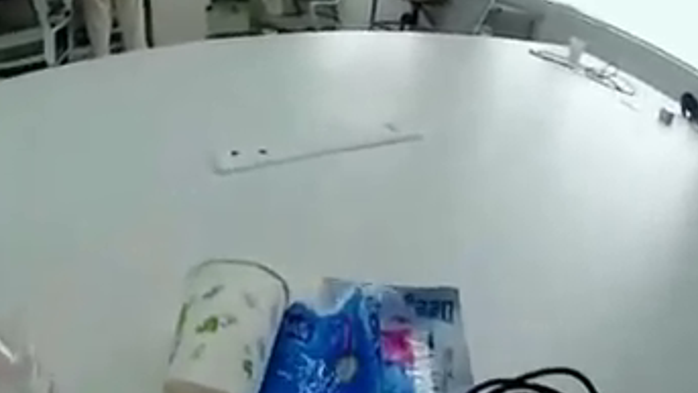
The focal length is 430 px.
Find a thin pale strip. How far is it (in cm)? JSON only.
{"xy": [312, 147], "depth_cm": 51.0}
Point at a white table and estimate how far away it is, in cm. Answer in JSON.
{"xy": [438, 176], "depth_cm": 47.6}
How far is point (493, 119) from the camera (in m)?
0.64
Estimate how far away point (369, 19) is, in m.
3.02
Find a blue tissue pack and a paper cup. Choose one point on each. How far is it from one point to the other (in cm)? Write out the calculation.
Blue tissue pack: at (336, 383), depth ≈ 23.6 cm
Paper cup: at (220, 339), depth ≈ 21.8 cm
Offset in the image plane ≈ 7.1 cm
Depth offset = 23.6 - 21.8 = 1.8 cm
Total distance = √(offset in the image plane² + depth offset²) = √(7.1² + 1.8²) = 7.3 cm
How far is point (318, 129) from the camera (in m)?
0.55
